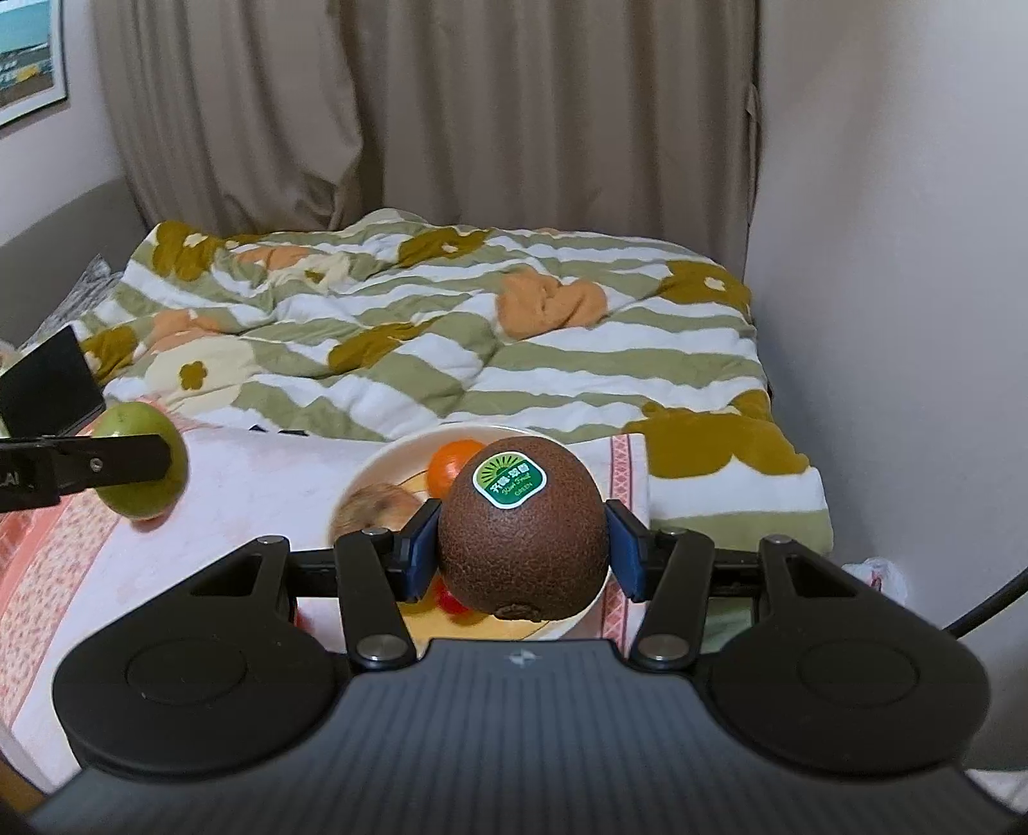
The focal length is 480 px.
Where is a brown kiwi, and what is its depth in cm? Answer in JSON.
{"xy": [533, 561], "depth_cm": 10.8}
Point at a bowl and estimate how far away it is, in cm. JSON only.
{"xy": [401, 462], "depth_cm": 37.2}
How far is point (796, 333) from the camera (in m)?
0.914
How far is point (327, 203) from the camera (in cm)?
133.1
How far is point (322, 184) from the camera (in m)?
1.259
